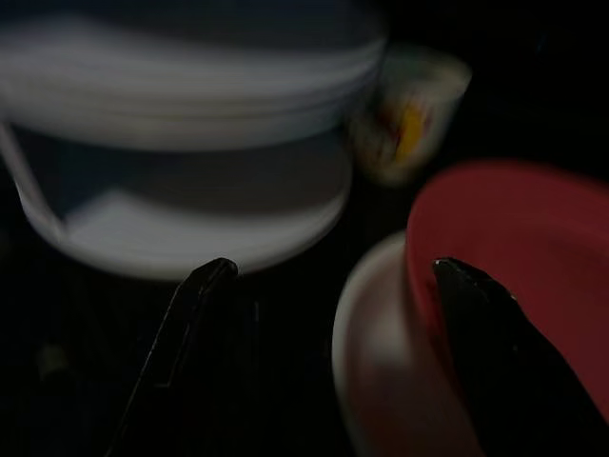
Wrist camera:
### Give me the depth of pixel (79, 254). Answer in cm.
It's about 23.6 cm away.

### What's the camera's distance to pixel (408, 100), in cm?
The camera is 27.9 cm from pixel (408, 100).

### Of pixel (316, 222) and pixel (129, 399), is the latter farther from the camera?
no

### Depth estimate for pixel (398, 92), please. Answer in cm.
28.4 cm from the camera.

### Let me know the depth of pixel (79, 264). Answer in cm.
That's 23.8 cm.

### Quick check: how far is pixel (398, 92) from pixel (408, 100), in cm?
Around 1.1 cm, point to point.

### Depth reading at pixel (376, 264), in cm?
Approximately 19.9 cm.

